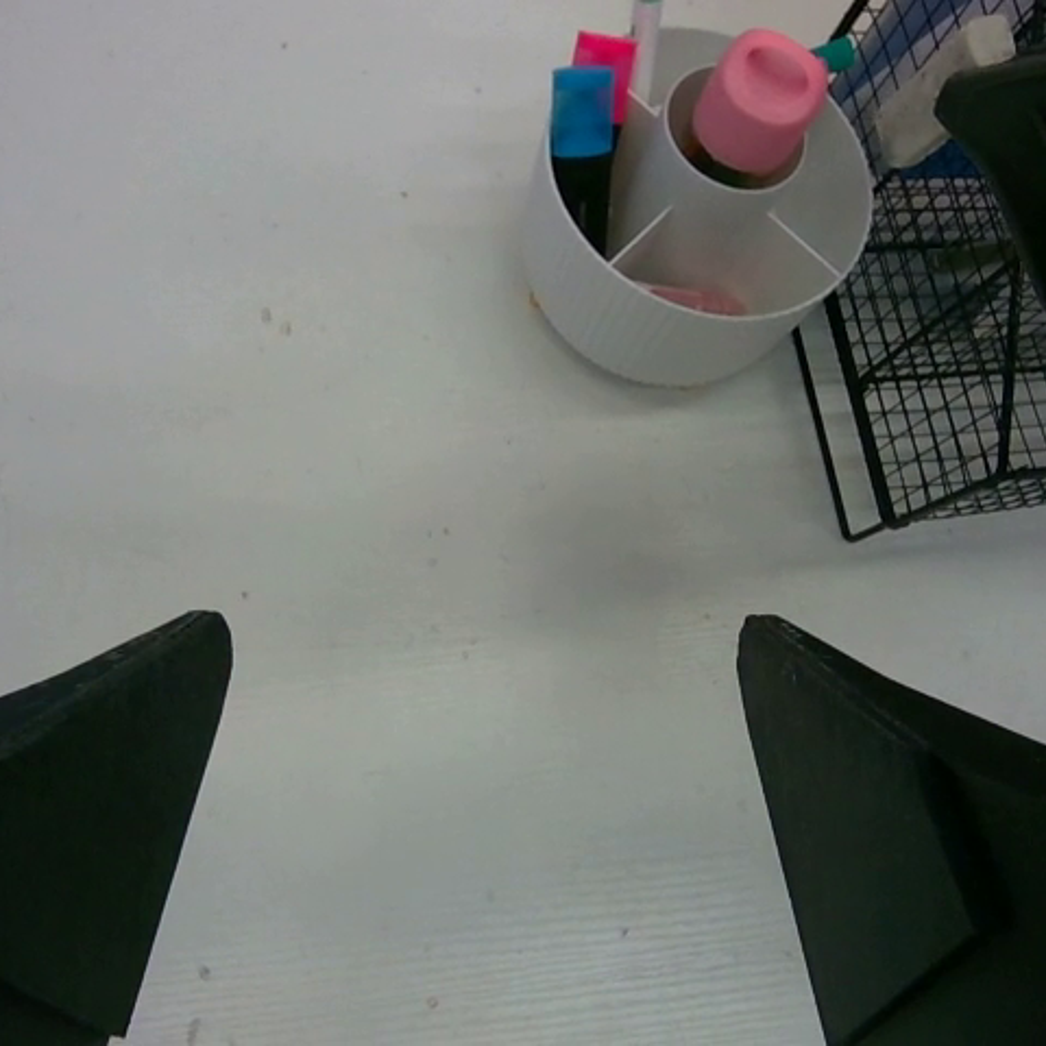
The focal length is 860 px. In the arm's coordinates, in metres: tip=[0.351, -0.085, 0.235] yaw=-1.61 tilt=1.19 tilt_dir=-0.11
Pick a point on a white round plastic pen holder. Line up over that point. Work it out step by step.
White round plastic pen holder: at (779, 245)
Going straight down, the gripper lands at: (414, 729)
Error right in the image ~ 0.145 m
Error up in the image ~ 0.199 m
Image right, in the arm's axes = (cos(yaw), sin(yaw)) = (cos(-1.61), sin(-1.61)) = (-0.039, -0.999)
Image up, in the arm's axes = (-sin(yaw), cos(yaw)) = (0.999, -0.039)
Move = error right * image right + error up * image up = 0.145 * (-0.039, -0.999) + 0.199 * (0.999, -0.039) = (0.193, -0.153) m
Target = tip + move = (0.351, -0.085) + (0.193, -0.153) = (0.544, -0.238) m
Distance to move = sqrt(0.193**2 + (-0.153)**2) = 0.246 m
Already lined up (within 0.02 m)? 0.246 >= 0.02, so no
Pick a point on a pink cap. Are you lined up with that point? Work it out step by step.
Pink cap: at (759, 103)
Going straight down, the gripper lands at: (414, 729)
Error right in the image ~ 0.109 m
Error up in the image ~ 0.209 m
Image right, in the arm's axes = (cos(yaw), sin(yaw)) = (cos(-1.61), sin(-1.61)) = (-0.039, -0.999)
Image up, in the arm's axes = (-sin(yaw), cos(yaw)) = (0.999, -0.039)
Move = error right * image right + error up * image up = 0.109 * (-0.039, -0.999) + 0.209 * (0.999, -0.039) = (0.205, -0.117) m
Target = tip + move = (0.351, -0.085) + (0.205, -0.117) = (0.556, -0.202) m
Distance to move = sqrt(0.205**2 + (-0.117)**2) = 0.236 m
Lined up (within 0.02 m)? 0.236 >= 0.02, so no
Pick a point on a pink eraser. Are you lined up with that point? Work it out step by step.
Pink eraser: at (613, 53)
Going straight down, the gripper lands at: (414, 729)
Error right in the image ~ 0.067 m
Error up in the image ~ 0.265 m
Image right, in the arm's axes = (cos(yaw), sin(yaw)) = (cos(-1.61), sin(-1.61)) = (-0.039, -0.999)
Image up, in the arm's axes = (-sin(yaw), cos(yaw)) = (0.999, -0.039)
Move = error right * image right + error up * image up = 0.067 * (-0.039, -0.999) + 0.265 * (0.999, -0.039) = (0.262, -0.077) m
Target = tip + move = (0.351, -0.085) + (0.262, -0.077) = (0.613, -0.162) m
Distance to move = sqrt(0.262**2 + (-0.077)**2) = 0.273 m
Lined up (within 0.02 m)? 0.273 >= 0.02, so no
